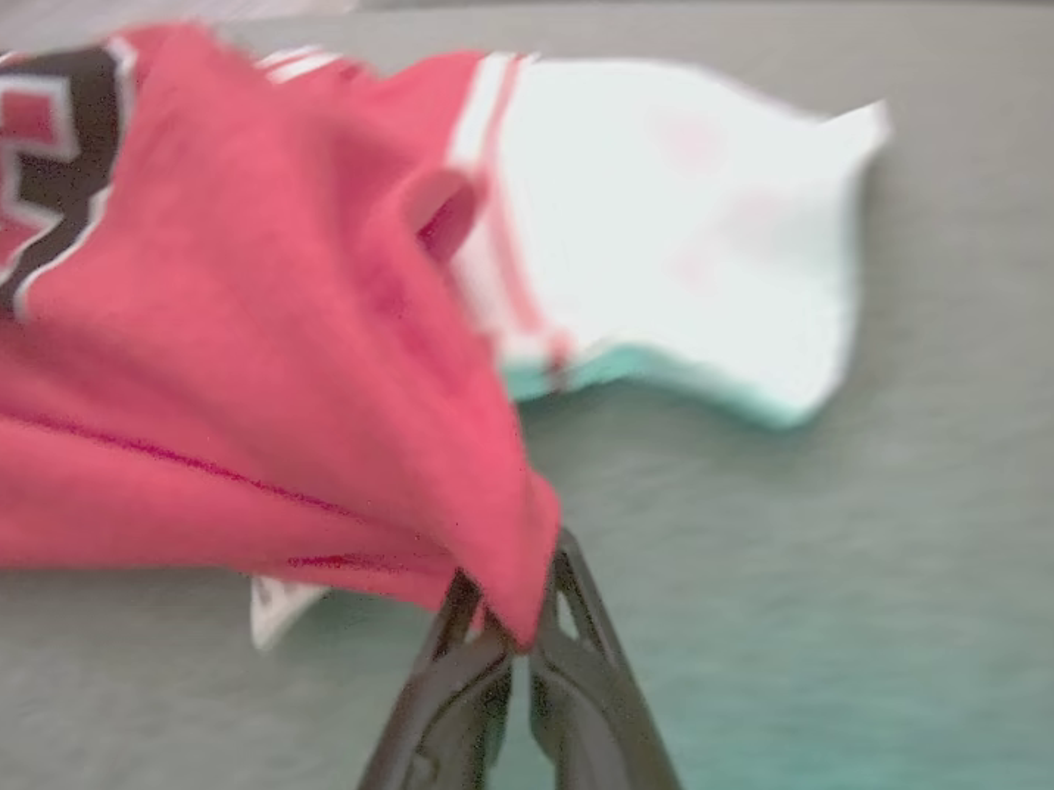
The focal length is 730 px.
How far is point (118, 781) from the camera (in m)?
0.132
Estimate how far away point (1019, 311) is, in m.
0.182
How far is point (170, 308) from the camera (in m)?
0.135
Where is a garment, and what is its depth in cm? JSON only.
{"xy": [66, 339], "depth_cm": 14.2}
